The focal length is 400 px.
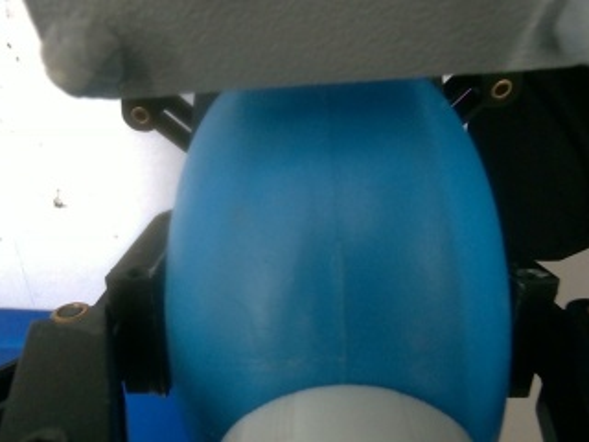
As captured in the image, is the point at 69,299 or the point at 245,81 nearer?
the point at 245,81

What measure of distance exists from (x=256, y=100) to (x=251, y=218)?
0.022m

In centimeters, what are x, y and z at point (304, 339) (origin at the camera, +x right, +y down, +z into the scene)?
(0.1, 1.8, 6.1)

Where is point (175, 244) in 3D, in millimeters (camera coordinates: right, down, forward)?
(-22, 4, 72)

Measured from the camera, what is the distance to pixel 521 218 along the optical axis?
336 mm

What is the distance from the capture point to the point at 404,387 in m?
0.062

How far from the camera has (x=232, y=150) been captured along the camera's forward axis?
0.226ft

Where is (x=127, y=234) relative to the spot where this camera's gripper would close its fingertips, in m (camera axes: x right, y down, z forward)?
(-0.117, 0.003, 0.150)

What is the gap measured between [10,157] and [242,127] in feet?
0.819

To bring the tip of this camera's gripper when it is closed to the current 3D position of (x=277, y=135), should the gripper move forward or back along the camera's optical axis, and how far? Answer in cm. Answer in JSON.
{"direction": "back", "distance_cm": 4.6}

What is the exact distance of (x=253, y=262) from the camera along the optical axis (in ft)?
0.208

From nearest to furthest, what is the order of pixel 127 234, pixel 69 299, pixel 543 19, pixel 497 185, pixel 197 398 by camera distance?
pixel 543 19 → pixel 197 398 → pixel 127 234 → pixel 69 299 → pixel 497 185

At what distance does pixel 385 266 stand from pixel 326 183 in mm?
16

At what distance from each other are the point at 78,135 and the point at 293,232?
229 mm

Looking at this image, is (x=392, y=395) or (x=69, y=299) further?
(x=69, y=299)

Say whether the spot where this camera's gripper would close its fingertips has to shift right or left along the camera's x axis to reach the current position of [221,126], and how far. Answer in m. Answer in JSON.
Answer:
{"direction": "left", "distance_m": 0.017}

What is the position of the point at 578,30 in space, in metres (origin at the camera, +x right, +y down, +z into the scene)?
(0.031, -0.021, 0.045)

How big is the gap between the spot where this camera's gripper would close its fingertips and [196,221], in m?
0.049

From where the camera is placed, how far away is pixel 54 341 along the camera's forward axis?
63 millimetres

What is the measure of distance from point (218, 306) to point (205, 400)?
0.016 meters

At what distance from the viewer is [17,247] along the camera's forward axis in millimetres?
270

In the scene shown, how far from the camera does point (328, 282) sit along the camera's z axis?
0.203 feet

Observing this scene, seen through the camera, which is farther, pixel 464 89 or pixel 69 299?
pixel 69 299

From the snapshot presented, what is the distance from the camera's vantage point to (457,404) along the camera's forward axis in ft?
0.206

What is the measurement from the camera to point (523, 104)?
0.302 meters

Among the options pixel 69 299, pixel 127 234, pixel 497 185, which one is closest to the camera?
pixel 127 234

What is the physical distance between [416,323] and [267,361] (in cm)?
2.4
